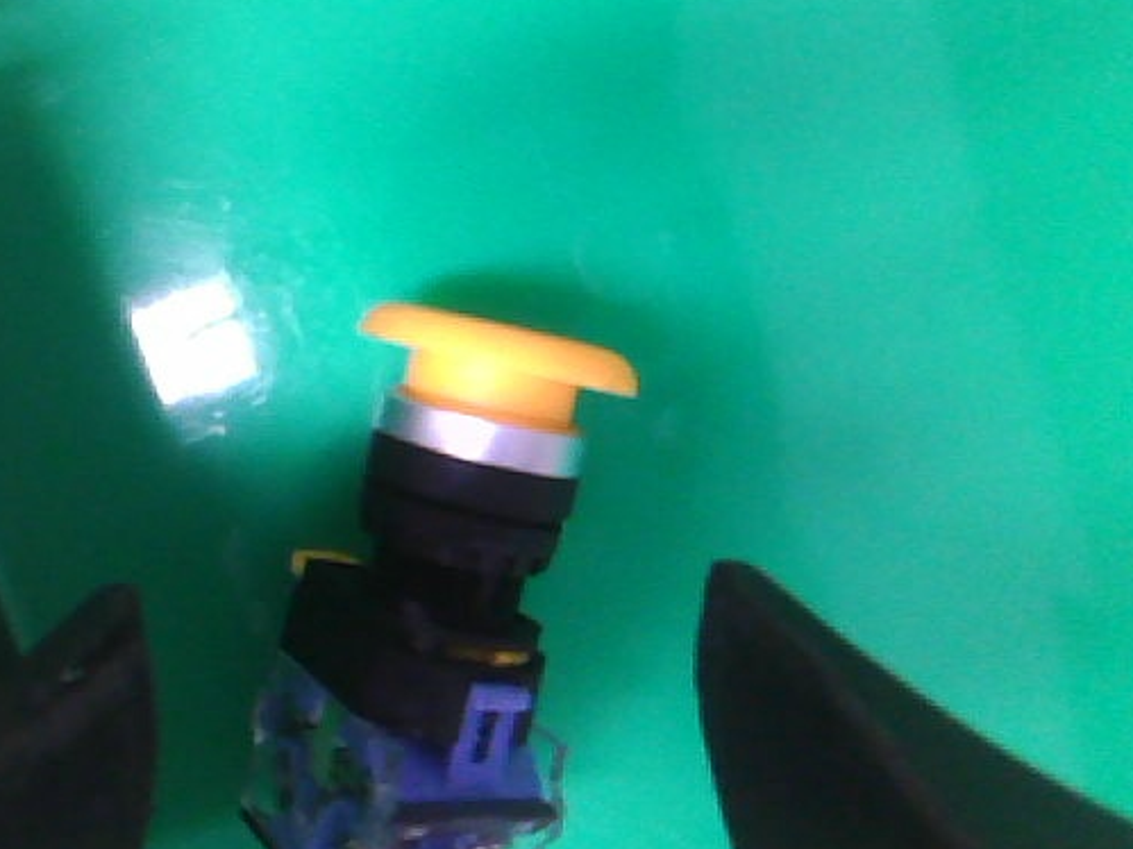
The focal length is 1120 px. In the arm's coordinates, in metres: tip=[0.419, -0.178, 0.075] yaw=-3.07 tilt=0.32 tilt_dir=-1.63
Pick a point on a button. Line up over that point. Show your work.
Button: at (477, 455)
Going straight down, the gripper lands at: (436, 623)
Offset right in the image ≈ 0.005 m
Offset up in the image ≈ 0.020 m
Image right, in the arm's axes = (cos(yaw), sin(yaw)) = (cos(-3.07), sin(-3.07)) = (-0.997, -0.072)
Image up, in the arm's axes = (-sin(yaw), cos(yaw)) = (0.072, -0.997)
Move = offset right × image right + offset up × image up = 0.005 × (-0.997, -0.072) + 0.020 × (0.072, -0.997) = (-0.004, -0.020) m
New position = tip + move = (0.419, -0.178) + (-0.004, -0.020) = (0.415, -0.198) m
Length of the move = √((-0.004)² + (-0.020)²) = 0.02040 m
Lined up already (within 0.02 m)? 0.02040 ≥ 0.02, so no
